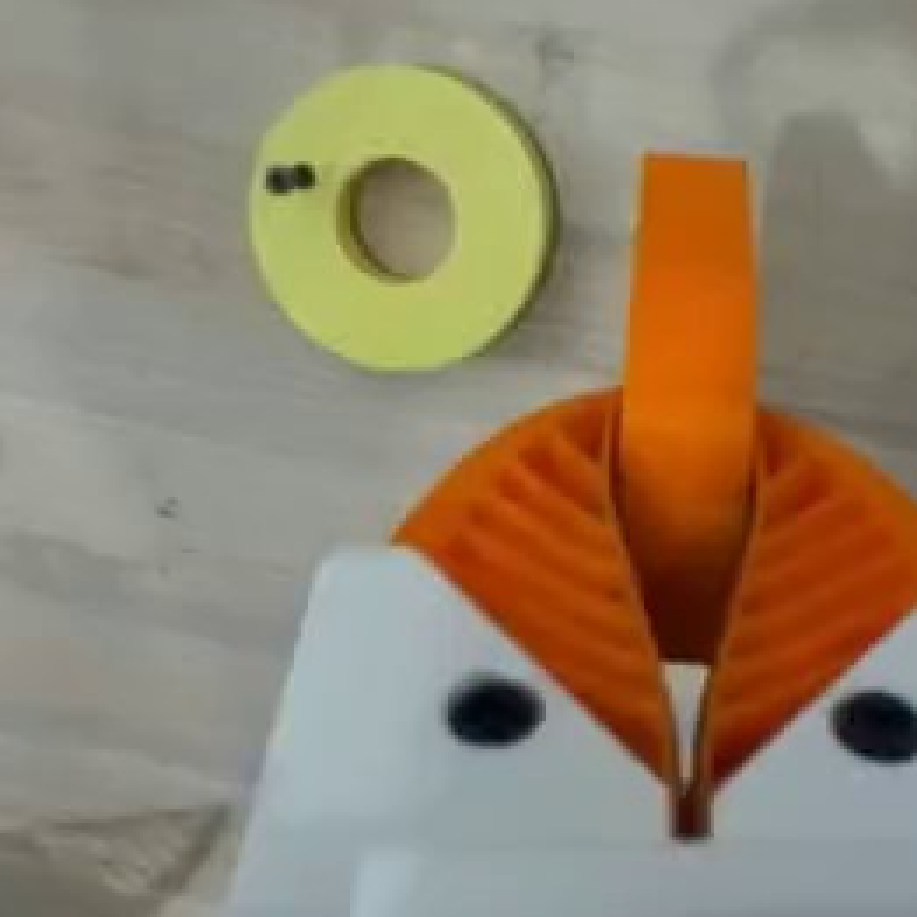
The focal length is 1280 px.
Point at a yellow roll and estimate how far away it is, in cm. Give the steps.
Pixel: (386, 110)
Opposite edges: (250, 218), (554, 218)
Apparent span = 554 - 250 = 304 px
True span: about 9.2 cm
Depth = focal length * true span / apparent span = 1280 * 9.2 / 304 = 38.7 cm
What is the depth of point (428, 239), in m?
0.392
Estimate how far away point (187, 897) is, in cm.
44.6
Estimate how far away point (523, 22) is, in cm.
38.0
